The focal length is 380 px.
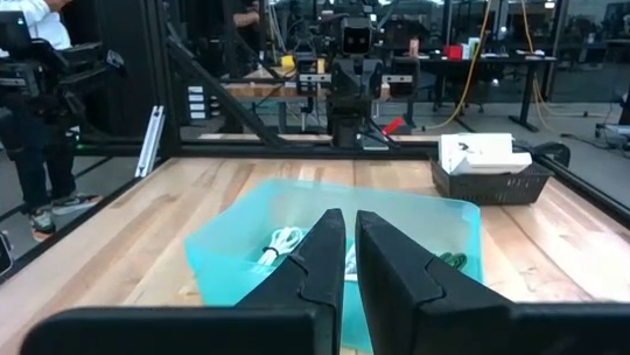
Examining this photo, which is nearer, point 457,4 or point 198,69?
point 198,69

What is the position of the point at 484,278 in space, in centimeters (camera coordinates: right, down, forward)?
(17.8, 10.6, 40.0)

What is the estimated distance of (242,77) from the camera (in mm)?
1930

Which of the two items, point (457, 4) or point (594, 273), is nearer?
point (594, 273)

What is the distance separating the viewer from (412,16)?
411.2 cm

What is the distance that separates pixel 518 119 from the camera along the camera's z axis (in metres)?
4.047

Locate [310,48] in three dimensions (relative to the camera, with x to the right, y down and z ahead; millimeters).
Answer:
(-17, -565, 1652)

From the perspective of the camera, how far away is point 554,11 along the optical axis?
12.910ft

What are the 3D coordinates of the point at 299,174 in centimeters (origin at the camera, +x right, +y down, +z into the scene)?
(-2.8, -0.6, 69.1)

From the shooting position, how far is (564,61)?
409.7cm

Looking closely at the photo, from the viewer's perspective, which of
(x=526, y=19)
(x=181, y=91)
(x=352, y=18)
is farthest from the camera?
(x=526, y=19)

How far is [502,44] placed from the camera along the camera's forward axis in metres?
4.012

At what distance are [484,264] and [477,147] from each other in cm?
24.5

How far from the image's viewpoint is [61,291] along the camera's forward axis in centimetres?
38.7

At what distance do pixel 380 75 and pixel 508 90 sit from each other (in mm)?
4323

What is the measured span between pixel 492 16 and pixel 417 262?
465.3 centimetres

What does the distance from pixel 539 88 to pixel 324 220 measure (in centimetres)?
495.7

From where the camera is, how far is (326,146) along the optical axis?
77.7 cm

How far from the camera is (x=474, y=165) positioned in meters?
0.502

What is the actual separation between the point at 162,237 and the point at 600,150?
3998 millimetres

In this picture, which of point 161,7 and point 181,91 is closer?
point 161,7

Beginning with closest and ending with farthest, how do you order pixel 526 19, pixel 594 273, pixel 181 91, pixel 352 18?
pixel 594 273
pixel 352 18
pixel 181 91
pixel 526 19

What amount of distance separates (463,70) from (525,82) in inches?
30.51
